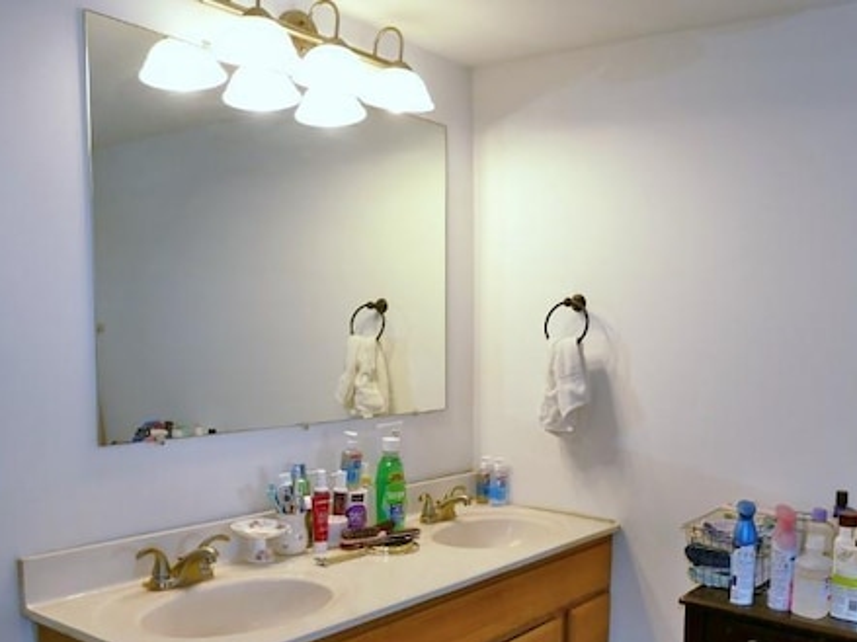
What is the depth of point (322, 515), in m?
2.16
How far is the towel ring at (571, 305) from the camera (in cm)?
258.8
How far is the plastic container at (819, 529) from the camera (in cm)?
202.8
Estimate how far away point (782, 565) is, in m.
1.97
